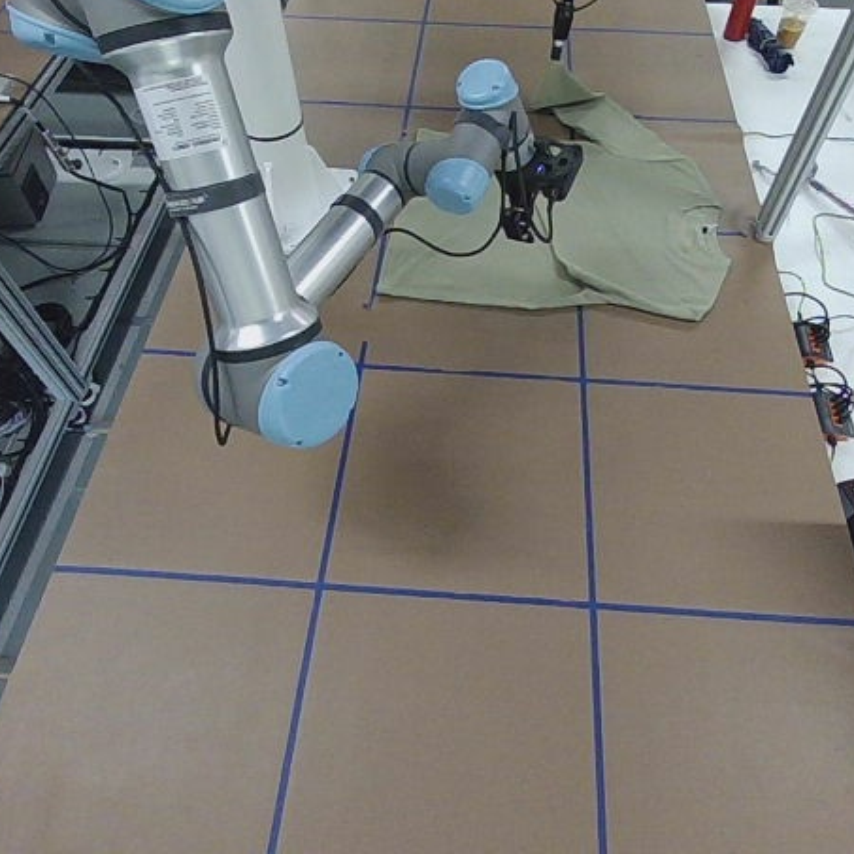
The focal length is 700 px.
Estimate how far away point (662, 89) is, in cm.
177.7
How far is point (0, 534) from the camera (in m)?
1.835
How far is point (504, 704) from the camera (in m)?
0.929
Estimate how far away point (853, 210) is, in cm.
164.7
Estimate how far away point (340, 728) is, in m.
0.912
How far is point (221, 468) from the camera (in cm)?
113.4
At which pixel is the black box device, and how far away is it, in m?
(36, 191), 2.504 m
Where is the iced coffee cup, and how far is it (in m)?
(796, 12), 2.018 m
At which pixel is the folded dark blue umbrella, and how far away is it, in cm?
(760, 38), 203.4 cm
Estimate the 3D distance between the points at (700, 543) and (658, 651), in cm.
18.2
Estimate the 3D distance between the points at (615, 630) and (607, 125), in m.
1.206
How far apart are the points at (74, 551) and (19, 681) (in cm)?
18.5
